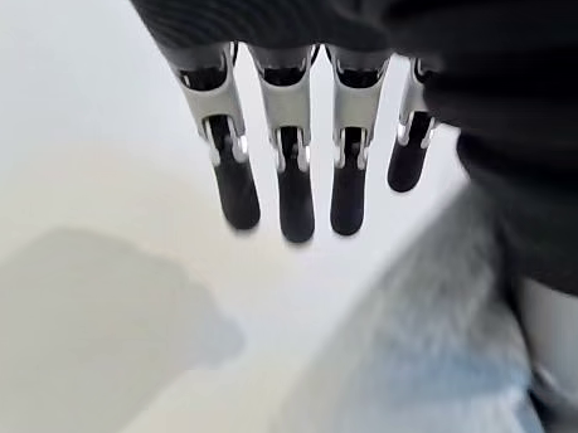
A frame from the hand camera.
Input: closer one? the spot at pixel (x=305, y=33) / the spot at pixel (x=355, y=78)
Output: spot at pixel (x=305, y=33)
Input: Estimate how far from the lens the spot at pixel (x=451, y=101) is. [centimeters] Roughly is fine. Leave out the unit.
Output: 7
Input: Checking: how far is the spot at pixel (x=435, y=48) from my camera right now? [centimeters] Roughly is fine. Leave out the unit.
Output: 6
Input: Which one's further back, the spot at pixel (x=231, y=185) or the spot at pixel (x=432, y=108)?
Output: spot at pixel (x=231, y=185)
Input: How far does the spot at pixel (x=435, y=48) sit from the spot at pixel (x=355, y=78)? [centimeters] Roughly is fine. Leave out the unit.
Output: 6
Input: Tell me the distance between the camera and the spot at pixel (x=363, y=0). [centimeters] Roughly is fine. Leave out the unit.
Output: 6
